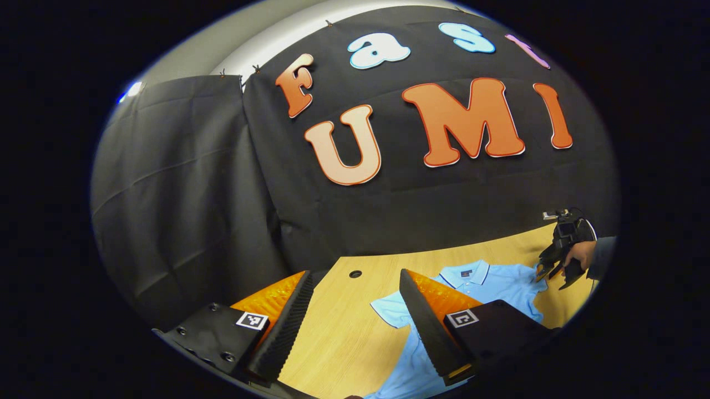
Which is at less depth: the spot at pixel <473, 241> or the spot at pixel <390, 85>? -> spot at pixel <390, 85>
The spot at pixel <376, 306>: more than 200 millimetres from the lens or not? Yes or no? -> Yes
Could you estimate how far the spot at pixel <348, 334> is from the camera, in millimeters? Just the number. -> 348
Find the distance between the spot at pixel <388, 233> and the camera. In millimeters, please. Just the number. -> 701
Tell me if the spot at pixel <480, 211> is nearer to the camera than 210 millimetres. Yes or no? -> No
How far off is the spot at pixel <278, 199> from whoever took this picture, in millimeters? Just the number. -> 847
